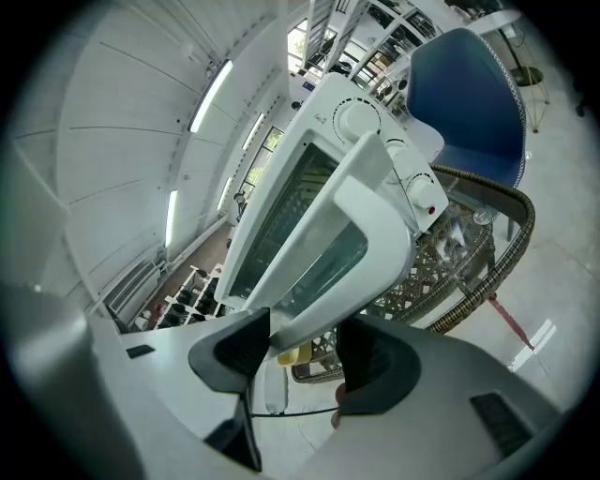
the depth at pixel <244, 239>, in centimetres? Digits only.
18.5
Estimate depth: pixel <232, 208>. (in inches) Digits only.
184.1
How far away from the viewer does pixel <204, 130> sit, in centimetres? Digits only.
209.2
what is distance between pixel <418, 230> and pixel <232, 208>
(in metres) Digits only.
5.341
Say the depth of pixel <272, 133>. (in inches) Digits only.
159.1
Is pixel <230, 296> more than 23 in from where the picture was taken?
no
